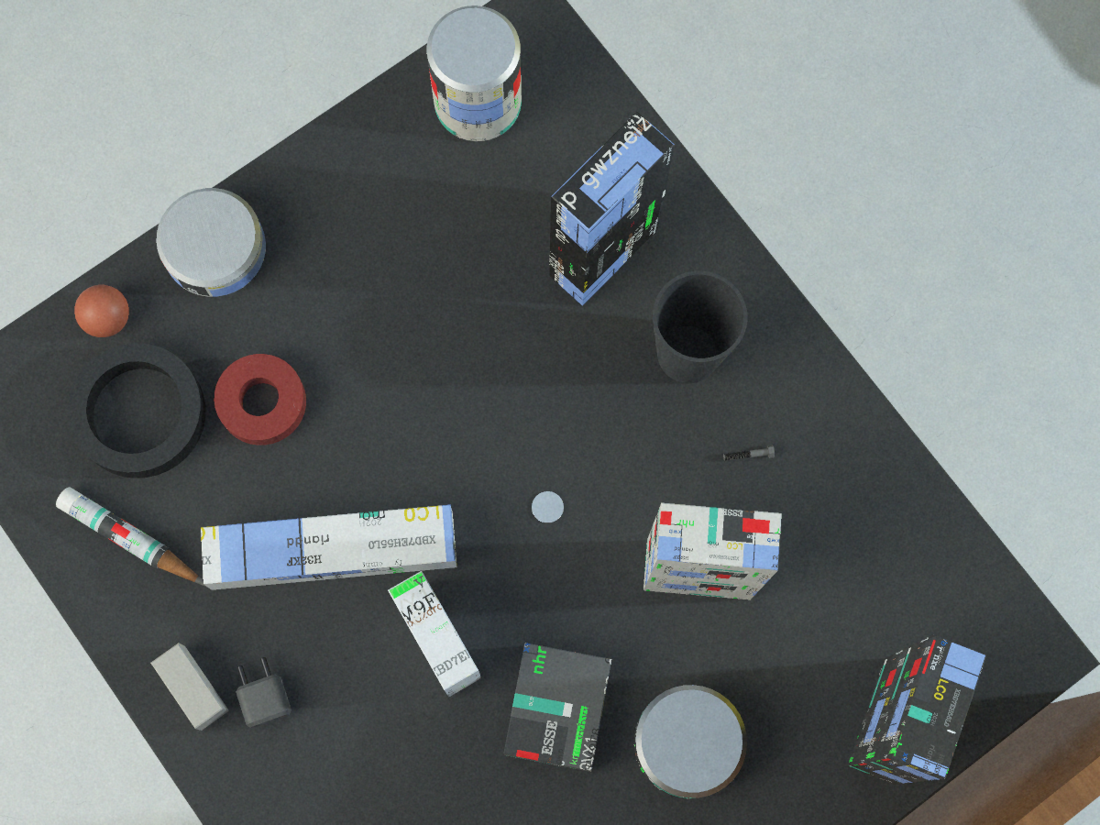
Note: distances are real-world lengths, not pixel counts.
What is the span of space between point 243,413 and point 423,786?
1.075 feet

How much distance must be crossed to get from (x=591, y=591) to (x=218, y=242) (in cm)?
41.3

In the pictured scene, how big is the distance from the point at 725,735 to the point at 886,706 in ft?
0.41

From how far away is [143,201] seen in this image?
2413 millimetres

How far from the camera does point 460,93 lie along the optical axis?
1383 millimetres

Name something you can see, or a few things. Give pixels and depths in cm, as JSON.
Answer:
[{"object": "cup", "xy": [697, 324], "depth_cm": 143.4}]

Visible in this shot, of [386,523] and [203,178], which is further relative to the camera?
[203,178]

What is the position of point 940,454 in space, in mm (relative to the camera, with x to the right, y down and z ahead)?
(521, 56, 2338)

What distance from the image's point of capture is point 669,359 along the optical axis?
4.466 feet

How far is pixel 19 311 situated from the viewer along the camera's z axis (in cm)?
237.5

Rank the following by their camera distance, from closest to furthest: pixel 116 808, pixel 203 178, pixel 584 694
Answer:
pixel 584 694
pixel 116 808
pixel 203 178

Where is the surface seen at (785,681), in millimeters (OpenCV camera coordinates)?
(185, 212, 1378)

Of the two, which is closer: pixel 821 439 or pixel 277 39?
pixel 821 439

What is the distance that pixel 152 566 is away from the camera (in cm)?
138.4

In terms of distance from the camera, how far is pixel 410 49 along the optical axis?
2.47 metres

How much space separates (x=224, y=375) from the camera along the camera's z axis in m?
1.41

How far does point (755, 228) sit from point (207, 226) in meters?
1.14

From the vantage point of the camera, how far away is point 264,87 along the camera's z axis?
2452 mm
